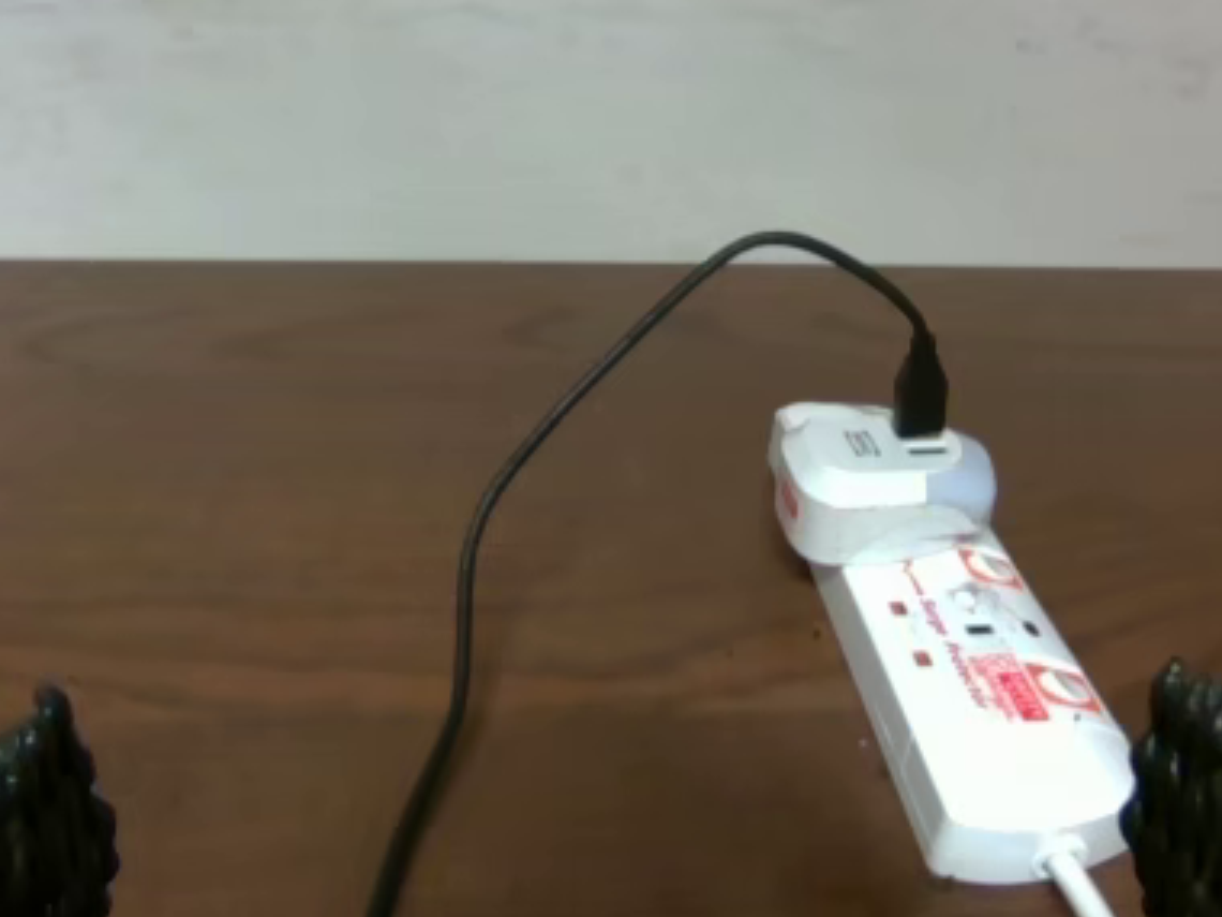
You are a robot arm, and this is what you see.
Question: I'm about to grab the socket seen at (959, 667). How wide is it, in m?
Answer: 0.067 m

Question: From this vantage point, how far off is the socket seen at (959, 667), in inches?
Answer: 12.2 in

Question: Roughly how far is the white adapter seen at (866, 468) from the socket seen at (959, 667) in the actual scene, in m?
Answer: 0.070 m

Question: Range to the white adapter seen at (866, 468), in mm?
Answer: 344 mm

